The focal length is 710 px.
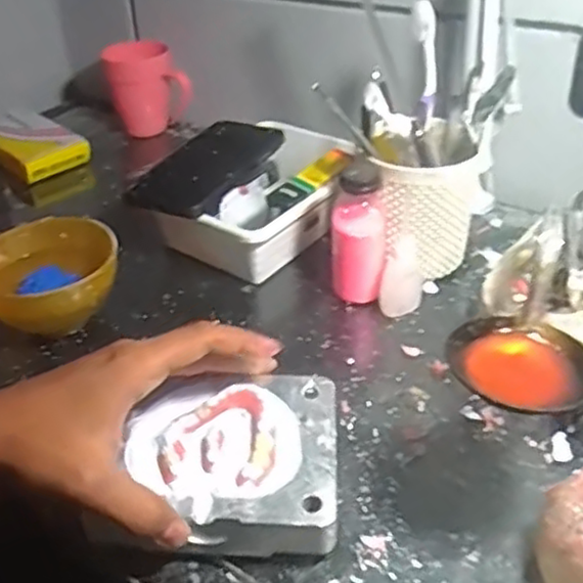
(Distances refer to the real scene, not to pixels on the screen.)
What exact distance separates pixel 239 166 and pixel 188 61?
10.90 inches

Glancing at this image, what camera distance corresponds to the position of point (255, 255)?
0.566 metres

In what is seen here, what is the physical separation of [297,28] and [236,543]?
514mm

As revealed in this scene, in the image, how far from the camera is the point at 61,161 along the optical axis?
2.465 feet

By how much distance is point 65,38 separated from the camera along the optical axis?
1.181m

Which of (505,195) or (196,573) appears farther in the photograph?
(505,195)

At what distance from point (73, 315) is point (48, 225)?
0.092 metres

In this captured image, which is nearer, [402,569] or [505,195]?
[402,569]

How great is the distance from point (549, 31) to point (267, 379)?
1.265ft

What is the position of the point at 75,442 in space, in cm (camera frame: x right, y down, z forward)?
(-10.9, 7.5, 35.8)

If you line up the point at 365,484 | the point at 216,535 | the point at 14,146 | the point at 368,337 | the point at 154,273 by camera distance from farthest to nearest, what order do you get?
1. the point at 14,146
2. the point at 154,273
3. the point at 368,337
4. the point at 365,484
5. the point at 216,535

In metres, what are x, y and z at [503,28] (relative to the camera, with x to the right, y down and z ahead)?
(0.172, -0.215, 0.581)

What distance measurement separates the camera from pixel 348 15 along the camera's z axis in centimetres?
66.4

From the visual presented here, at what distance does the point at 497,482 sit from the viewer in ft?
1.443

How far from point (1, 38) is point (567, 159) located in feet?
3.077

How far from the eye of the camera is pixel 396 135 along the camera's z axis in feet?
1.723

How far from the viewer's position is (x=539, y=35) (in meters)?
0.601

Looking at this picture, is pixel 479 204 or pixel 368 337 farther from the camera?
pixel 479 204

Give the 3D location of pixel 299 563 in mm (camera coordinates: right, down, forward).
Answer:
(3, 145, 397)

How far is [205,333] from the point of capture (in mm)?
400

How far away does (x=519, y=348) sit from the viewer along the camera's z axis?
38.4 centimetres

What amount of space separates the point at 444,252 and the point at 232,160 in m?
0.194

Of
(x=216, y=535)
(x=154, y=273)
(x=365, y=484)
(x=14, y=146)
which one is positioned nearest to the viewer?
(x=216, y=535)
